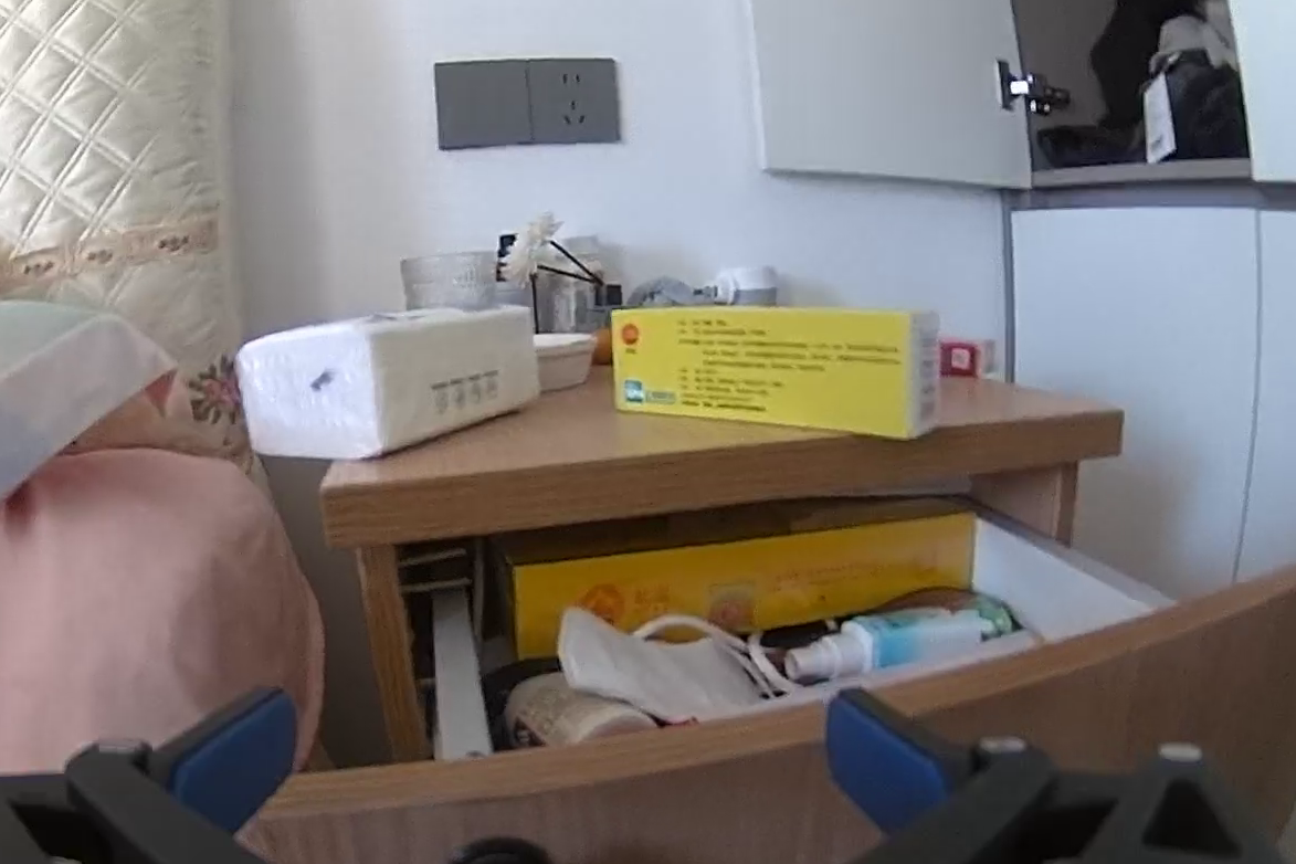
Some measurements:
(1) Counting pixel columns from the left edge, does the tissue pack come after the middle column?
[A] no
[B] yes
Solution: [A]
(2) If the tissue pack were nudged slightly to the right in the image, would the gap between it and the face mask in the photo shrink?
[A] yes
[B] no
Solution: [A]
